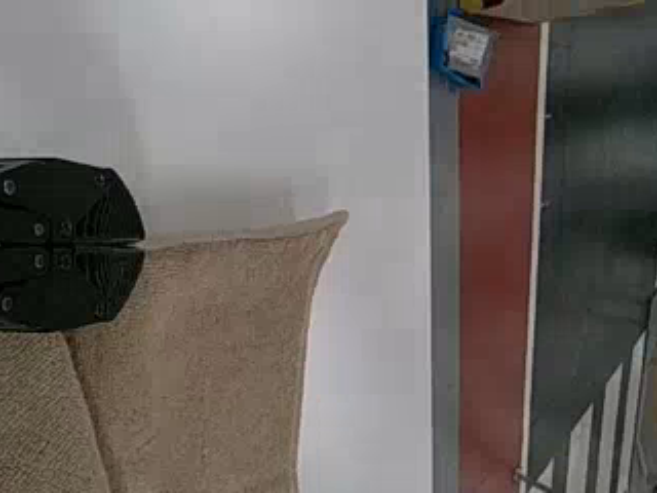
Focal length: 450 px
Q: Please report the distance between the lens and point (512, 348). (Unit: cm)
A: 281.2
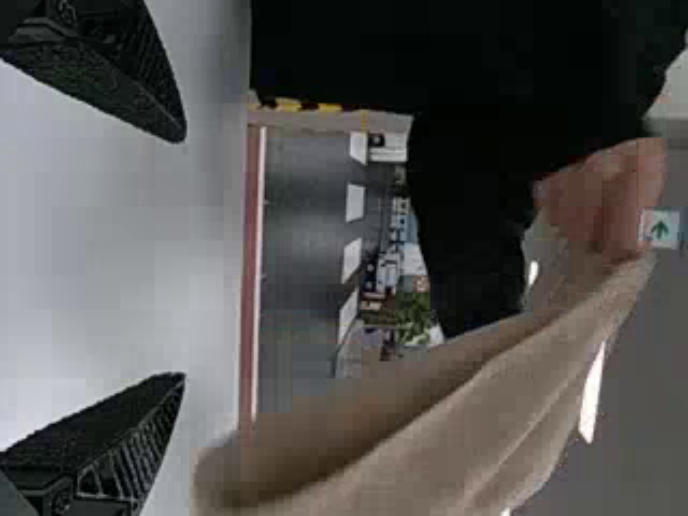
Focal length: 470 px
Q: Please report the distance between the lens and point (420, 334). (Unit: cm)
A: 911.1
